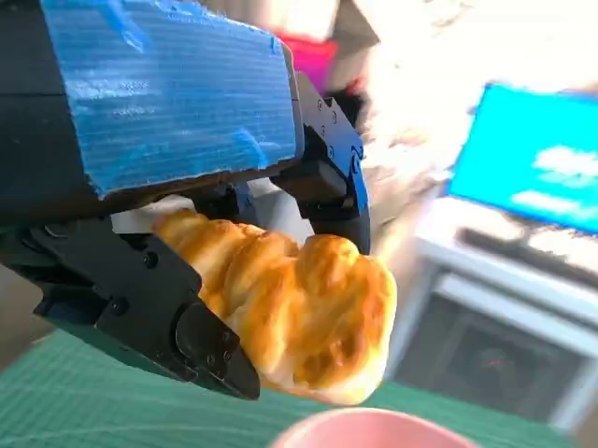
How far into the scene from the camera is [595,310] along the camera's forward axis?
836 millimetres

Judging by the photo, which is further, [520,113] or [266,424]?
[520,113]

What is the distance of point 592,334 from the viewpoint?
855mm

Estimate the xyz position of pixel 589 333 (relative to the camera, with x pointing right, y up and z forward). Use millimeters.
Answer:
(689, -254, 858)

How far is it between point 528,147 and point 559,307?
0.426 metres

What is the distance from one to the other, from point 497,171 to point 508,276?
30.9 centimetres

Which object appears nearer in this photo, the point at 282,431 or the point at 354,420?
the point at 354,420

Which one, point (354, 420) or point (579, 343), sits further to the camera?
point (579, 343)

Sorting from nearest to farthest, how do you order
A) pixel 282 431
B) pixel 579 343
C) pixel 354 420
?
pixel 354 420
pixel 282 431
pixel 579 343

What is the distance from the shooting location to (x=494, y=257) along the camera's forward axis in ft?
3.179

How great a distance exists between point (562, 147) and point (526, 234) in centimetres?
27.4

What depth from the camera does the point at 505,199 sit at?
3.385 feet

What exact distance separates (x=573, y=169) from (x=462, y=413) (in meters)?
0.850

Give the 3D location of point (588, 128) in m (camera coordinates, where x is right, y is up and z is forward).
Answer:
(0.747, 0.253, 0.934)

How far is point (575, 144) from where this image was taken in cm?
94.8

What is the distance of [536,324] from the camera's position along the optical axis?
2.947 feet

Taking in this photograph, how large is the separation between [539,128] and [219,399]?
3.453ft

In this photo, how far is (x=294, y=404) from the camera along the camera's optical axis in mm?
353

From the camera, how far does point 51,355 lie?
319 millimetres

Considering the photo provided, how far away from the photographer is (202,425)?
0.302 meters

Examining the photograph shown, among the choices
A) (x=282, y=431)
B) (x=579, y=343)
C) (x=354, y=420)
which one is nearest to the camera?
(x=354, y=420)

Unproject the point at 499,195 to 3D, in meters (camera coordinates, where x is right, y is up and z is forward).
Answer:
(0.573, 0.088, 1.036)

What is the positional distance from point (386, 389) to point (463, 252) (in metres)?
0.650
